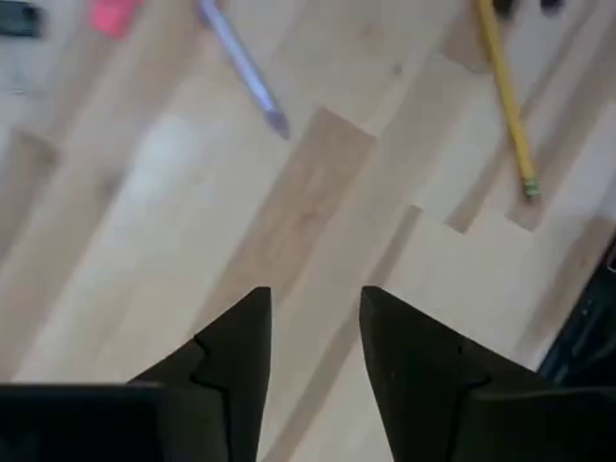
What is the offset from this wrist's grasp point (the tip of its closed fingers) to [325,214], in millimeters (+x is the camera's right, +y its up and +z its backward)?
(9, 31, -185)

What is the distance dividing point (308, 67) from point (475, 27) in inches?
4.91

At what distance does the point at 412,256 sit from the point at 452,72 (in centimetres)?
13.4

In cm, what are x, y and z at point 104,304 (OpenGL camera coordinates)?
(-14.0, -5.1, -27.6)

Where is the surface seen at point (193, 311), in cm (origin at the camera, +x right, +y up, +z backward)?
(-8.0, -5.6, -28.4)

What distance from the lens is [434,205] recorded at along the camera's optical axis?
30.5cm

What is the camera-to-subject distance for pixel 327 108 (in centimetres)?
29.3

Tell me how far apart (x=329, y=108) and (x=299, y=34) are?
0.055 m

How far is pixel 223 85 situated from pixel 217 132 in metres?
0.033

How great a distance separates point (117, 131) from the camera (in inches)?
10.79

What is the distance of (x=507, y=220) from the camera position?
31.3 centimetres

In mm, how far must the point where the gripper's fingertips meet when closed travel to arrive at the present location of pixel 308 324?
191

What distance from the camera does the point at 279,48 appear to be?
287mm

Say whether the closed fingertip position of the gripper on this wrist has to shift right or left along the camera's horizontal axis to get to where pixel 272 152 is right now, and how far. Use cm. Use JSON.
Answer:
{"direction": "left", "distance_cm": 2.8}

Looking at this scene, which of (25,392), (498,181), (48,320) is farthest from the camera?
(498,181)

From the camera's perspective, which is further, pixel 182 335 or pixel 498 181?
pixel 498 181

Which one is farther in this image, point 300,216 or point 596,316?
point 596,316

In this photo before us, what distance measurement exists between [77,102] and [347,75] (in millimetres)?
185

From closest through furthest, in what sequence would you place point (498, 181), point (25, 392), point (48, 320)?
point (25, 392) < point (48, 320) < point (498, 181)

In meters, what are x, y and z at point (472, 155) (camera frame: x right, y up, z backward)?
(0.118, 0.054, -0.308)

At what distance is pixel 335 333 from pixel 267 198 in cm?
10.7

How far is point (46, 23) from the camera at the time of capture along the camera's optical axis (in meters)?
0.266

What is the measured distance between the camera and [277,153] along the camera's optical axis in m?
0.289

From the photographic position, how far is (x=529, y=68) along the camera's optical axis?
12.26 inches

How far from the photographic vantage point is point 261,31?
28.5 centimetres

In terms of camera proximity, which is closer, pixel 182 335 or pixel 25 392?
pixel 25 392

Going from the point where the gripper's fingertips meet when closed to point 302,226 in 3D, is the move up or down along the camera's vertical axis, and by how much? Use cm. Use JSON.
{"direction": "up", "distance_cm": 2.3}
